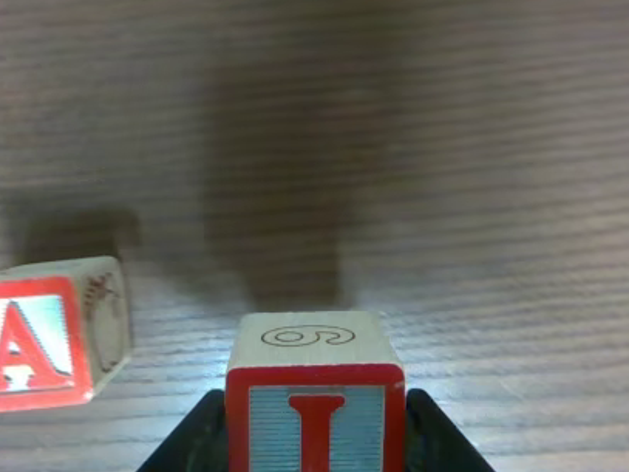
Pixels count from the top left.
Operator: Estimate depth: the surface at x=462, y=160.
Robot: 14.2 centimeters or so.
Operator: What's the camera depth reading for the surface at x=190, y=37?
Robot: Roughly 13.5 centimeters from the viewpoint.
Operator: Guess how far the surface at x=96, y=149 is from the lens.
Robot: Its depth is about 13.7 centimeters.
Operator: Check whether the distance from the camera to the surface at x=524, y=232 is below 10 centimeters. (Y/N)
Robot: N
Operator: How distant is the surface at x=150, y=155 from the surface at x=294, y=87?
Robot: Roughly 4.3 centimeters.
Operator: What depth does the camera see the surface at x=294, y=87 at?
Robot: About 13.7 centimeters.
